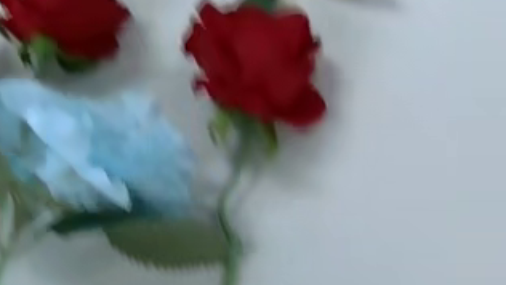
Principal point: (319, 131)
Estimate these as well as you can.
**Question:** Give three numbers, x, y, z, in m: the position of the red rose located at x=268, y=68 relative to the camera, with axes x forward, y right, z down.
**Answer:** (0.356, -0.029, -0.036)

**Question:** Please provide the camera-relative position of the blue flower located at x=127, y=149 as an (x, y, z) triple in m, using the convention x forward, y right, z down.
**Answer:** (0.330, -0.101, 0.009)

